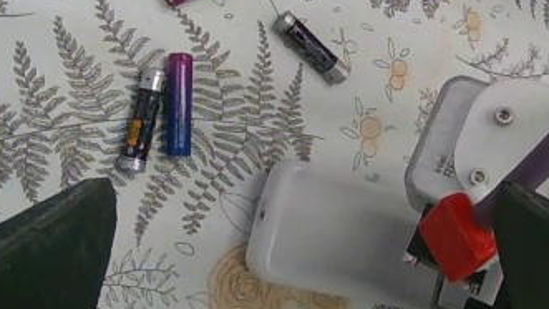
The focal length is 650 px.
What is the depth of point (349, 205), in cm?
29.4
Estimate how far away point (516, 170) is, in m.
0.152
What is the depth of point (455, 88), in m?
0.198
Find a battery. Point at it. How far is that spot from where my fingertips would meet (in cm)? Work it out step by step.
Where the fingertips would meet: pixel (304, 199), depth ≈ 14.9 cm
Battery: pixel (287, 27), depth ≈ 29.7 cm
Forward = object depth − fingertip depth = 29.7 − 14.9 = 14.8 cm
Right of the fingertips ≈ -0.9 cm
Down from the fingertips ≈ -6.0 cm
Straight-line distance = √(forward² + right² + down²) = √(14.8² + (-0.9)² + (-6.0)²) = 16.0 cm
